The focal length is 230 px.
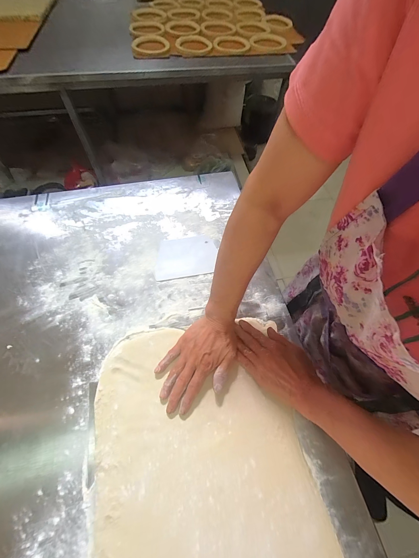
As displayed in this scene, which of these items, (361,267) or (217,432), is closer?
(361,267)

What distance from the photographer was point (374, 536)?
31.1 cm

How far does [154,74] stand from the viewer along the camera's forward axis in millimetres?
963

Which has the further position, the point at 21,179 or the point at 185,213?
the point at 21,179

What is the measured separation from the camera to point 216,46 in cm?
105.9

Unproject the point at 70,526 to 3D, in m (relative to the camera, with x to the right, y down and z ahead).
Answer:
(-0.192, 0.343, 0.321)

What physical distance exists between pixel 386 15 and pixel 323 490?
50.8 centimetres

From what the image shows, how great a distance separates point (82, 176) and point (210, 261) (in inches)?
56.00

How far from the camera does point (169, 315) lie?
0.460 metres

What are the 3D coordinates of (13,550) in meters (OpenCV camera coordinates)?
(-0.260, 0.362, 0.309)

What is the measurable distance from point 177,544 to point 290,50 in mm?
1649

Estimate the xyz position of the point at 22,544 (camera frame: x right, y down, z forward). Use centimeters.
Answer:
(-25.1, 35.7, 31.2)

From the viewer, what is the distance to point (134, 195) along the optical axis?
609 millimetres

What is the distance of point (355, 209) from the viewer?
195 mm

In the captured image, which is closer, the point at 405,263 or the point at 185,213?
the point at 405,263

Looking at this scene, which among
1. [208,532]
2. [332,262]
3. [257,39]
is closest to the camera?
[332,262]

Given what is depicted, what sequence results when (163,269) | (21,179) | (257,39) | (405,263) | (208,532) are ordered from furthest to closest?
(21,179) > (257,39) > (163,269) > (208,532) > (405,263)

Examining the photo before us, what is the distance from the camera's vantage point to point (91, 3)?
1451 mm

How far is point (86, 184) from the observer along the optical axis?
59.60 inches

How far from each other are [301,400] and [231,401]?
11.2 centimetres

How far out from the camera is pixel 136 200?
23.44 inches

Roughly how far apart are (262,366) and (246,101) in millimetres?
2182

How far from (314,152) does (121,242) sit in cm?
44.7
